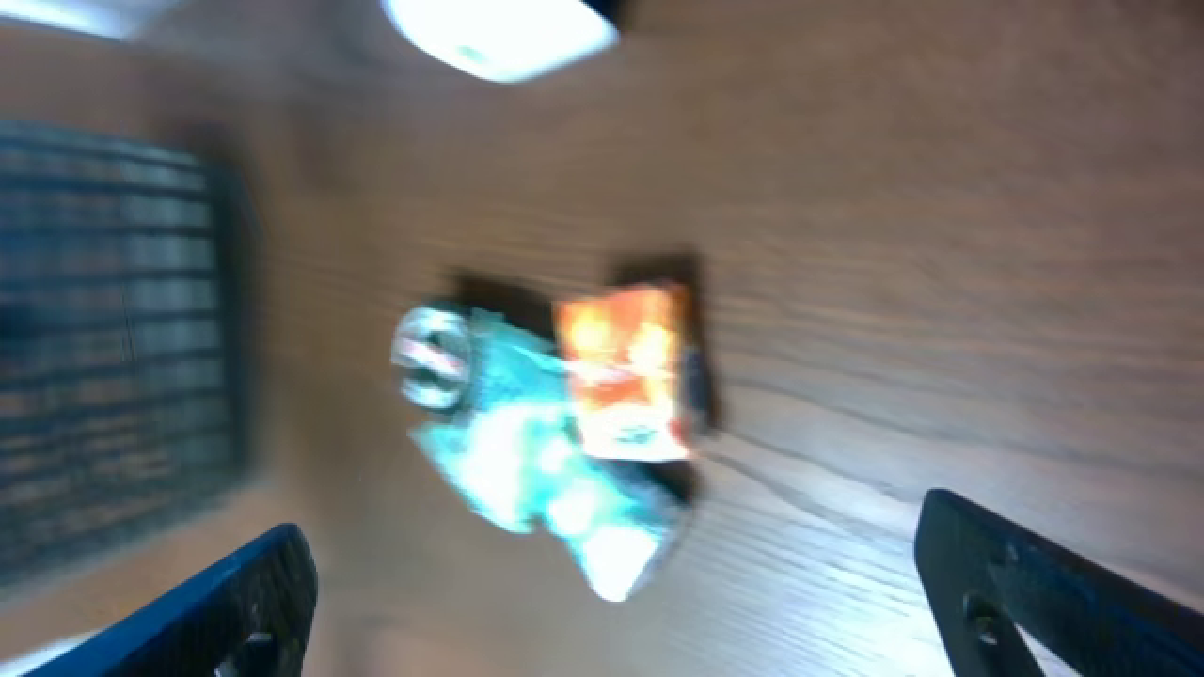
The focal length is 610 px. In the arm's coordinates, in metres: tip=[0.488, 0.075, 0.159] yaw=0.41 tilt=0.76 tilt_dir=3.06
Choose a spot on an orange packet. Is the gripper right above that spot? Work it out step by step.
Orange packet: at (616, 328)
Going straight down, the gripper lands at: (889, 399)
Error right in the picture ≈ -0.103 m
Error up in the picture ≈ 0.023 m
Picture right, in the arm's axes = (cos(yaw), sin(yaw)) = (cos(0.41), sin(0.41)) = (0.917, 0.399)
Picture up, in the arm's axes = (-sin(yaw), cos(yaw)) = (-0.399, 0.917)
Move = error right × picture right + error up × picture up = -0.103 × (0.917, 0.399) + 0.023 × (-0.399, 0.917) = (-0.104, -0.020) m
Target = tip + move = (0.488, 0.075) + (-0.104, -0.020) = (0.384, 0.055) m
Distance to move = √((-0.104)² + (-0.020)²) = 0.106 m
Lined up (within 0.02 m)? 0.106 ≥ 0.02, so no
